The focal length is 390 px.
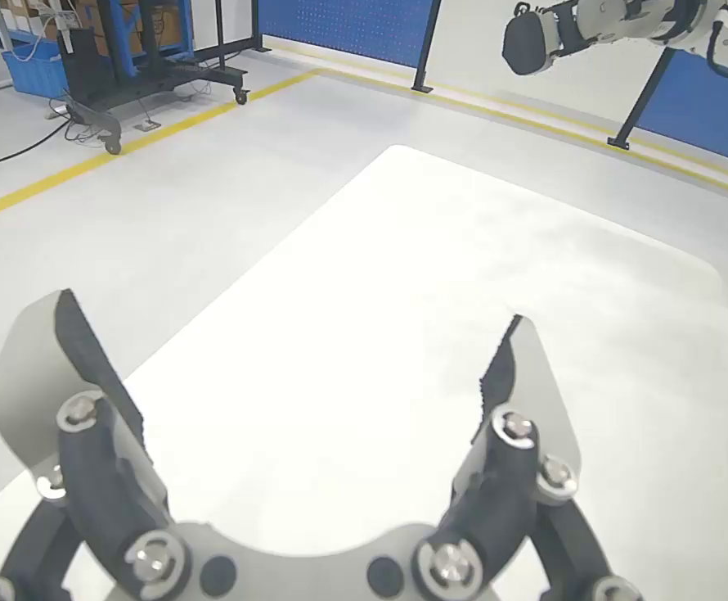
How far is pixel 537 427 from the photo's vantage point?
0.289 feet

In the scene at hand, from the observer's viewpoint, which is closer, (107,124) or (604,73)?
(107,124)

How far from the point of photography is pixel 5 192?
1.440 meters

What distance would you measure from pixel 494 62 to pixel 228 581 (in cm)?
340.4

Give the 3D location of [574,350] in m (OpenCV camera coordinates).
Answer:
(0.242, 0.057, 0.481)

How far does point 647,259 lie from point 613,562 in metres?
0.504

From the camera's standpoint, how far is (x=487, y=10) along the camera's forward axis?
8.740ft

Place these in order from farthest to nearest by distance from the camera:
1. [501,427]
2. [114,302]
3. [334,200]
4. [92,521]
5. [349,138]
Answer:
[349,138] > [114,302] > [334,200] > [501,427] > [92,521]

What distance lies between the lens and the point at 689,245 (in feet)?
6.592

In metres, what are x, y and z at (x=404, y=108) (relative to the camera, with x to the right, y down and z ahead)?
(0.282, -1.337, 2.772)

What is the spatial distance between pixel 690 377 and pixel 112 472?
0.611m

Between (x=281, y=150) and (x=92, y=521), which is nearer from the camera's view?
(x=92, y=521)

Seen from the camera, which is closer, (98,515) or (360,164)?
(98,515)

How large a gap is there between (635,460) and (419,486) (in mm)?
224

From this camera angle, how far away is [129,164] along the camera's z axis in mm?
1728

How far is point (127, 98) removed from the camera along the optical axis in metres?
1.985

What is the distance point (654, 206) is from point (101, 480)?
2.773m

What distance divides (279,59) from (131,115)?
1.675m

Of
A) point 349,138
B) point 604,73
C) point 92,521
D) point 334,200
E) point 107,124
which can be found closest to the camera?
point 92,521

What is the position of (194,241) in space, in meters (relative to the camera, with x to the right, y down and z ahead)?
(-0.640, -0.222, 1.413)

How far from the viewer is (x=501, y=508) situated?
2.78 inches

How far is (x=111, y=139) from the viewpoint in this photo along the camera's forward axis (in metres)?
1.723

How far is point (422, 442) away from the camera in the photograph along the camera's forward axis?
1.145 ft
